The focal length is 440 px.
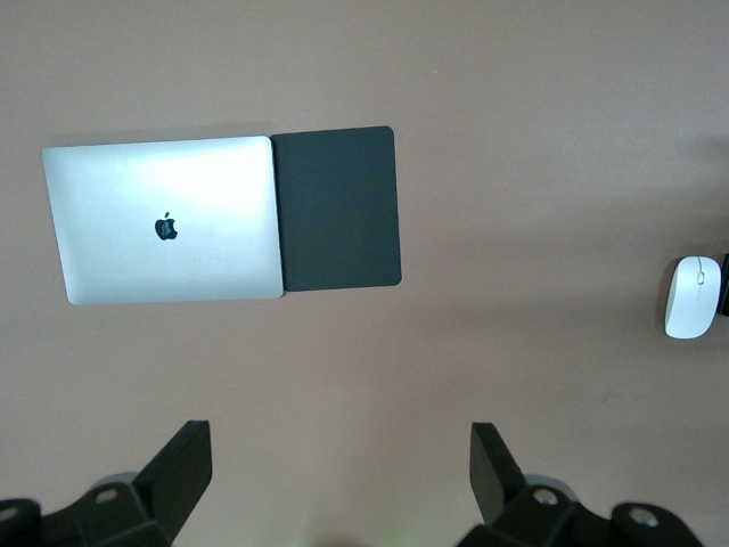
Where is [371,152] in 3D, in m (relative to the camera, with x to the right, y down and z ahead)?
(0.005, -0.163, 0.569)

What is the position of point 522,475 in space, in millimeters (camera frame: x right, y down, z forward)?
(41, 52, 117)

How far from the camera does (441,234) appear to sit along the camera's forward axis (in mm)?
589

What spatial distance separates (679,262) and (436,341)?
0.34 meters

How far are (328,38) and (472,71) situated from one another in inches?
7.22

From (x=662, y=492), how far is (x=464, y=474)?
0.30 meters

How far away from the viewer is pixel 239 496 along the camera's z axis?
2.207 ft

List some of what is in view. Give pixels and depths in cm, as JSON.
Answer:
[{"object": "mouse", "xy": [693, 313], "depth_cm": 57.8}]

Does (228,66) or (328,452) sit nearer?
(228,66)

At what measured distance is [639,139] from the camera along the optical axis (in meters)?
0.56

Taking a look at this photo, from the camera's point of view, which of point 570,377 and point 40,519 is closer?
point 40,519

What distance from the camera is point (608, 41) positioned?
53.8 cm

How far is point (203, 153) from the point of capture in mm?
567

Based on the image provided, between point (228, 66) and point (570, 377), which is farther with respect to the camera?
point (570, 377)

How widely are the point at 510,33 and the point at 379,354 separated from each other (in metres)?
0.45

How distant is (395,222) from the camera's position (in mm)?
587

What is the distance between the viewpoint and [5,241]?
1.982 ft

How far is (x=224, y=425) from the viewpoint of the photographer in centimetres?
65.0
